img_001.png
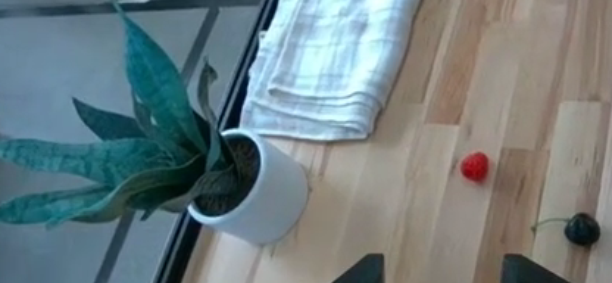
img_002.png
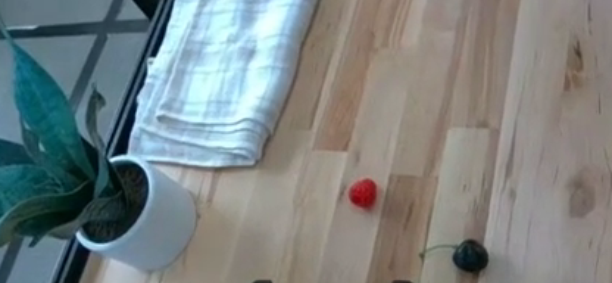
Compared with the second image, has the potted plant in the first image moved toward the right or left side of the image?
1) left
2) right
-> 2) right
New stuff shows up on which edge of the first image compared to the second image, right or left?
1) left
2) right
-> 1) left
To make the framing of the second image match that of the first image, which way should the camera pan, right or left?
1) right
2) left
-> 2) left
